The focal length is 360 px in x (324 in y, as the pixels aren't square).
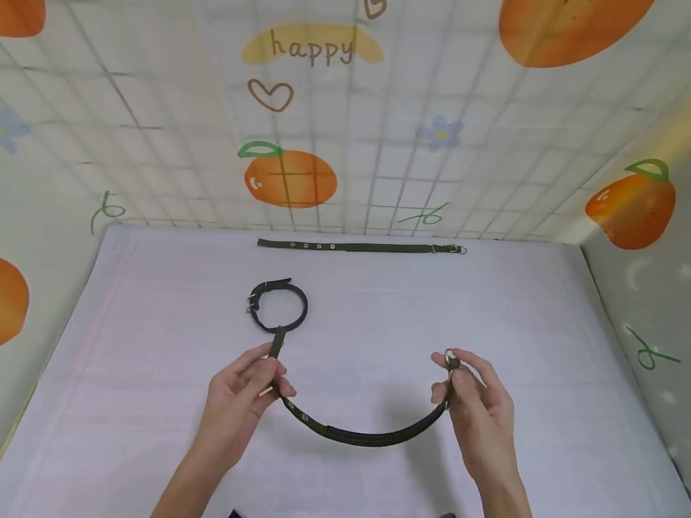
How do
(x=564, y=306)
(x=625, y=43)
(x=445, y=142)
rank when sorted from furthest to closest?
1. (x=564, y=306)
2. (x=445, y=142)
3. (x=625, y=43)

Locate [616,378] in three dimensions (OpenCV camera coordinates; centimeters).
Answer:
(47.4, 23.1, 60.3)

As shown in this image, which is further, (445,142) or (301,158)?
(301,158)

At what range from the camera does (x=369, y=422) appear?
55.3 centimetres

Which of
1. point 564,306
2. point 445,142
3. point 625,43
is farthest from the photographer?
point 564,306

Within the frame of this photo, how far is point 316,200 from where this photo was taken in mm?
675

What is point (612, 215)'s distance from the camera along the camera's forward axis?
0.642 m

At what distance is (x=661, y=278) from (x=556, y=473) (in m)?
0.371

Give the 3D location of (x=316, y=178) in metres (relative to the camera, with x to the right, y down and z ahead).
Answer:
(-0.050, -0.153, 0.614)

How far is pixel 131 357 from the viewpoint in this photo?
23.91 inches

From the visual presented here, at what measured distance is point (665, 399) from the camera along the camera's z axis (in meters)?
0.546

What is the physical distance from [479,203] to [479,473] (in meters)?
0.481

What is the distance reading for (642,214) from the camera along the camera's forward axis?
58.5 cm

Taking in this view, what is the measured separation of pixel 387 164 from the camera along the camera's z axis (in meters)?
0.573

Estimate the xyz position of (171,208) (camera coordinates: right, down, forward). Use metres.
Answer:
(-0.345, -0.112, 0.725)

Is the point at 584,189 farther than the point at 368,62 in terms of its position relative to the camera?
Yes

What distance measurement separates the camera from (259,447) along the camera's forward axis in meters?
0.546

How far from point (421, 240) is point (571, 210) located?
0.294 metres

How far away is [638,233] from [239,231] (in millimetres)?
757

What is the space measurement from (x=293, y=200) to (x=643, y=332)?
65.3cm

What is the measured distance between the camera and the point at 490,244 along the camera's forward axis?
0.763m

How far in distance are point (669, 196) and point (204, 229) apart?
850mm

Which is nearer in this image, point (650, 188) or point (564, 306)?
point (650, 188)
